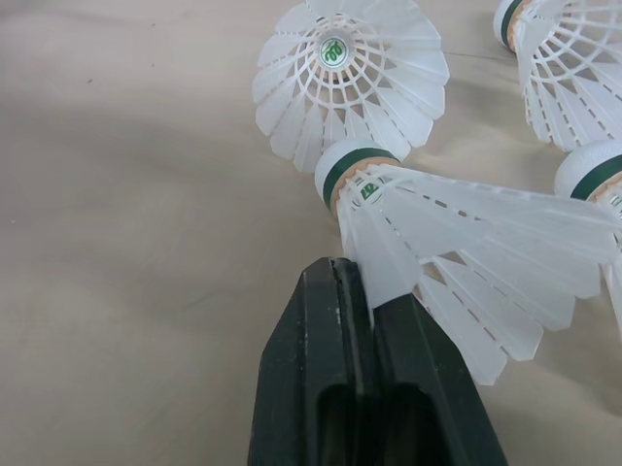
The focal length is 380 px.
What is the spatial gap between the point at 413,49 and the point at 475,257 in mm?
89

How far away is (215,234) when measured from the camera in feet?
0.417

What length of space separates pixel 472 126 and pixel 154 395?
0.153 m

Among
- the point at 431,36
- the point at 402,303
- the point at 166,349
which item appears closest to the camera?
the point at 402,303

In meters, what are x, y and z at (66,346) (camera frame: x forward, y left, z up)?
(0.106, 0.069, -0.032)

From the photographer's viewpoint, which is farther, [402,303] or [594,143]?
[594,143]

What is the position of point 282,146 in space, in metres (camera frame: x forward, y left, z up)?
(0.144, 0.011, 0.033)

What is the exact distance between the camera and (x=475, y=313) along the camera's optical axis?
0.306 feet

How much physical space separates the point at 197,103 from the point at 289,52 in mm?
56

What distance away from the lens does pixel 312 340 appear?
0.202 feet

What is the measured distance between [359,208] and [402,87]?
70mm

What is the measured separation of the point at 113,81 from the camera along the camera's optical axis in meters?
0.199

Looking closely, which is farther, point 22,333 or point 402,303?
point 22,333

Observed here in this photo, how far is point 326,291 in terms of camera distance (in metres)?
0.070

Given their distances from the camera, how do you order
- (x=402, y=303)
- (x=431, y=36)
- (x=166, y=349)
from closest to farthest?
(x=402, y=303), (x=166, y=349), (x=431, y=36)

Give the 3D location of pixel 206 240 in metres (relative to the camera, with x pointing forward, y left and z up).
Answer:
(0.125, 0.035, -0.002)

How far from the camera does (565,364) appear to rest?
0.095 m

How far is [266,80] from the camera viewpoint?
14.3 cm

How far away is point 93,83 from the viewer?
19.9cm

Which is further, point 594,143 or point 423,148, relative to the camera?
point 423,148

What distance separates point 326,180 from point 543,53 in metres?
0.109

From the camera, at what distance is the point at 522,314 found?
0.091 meters
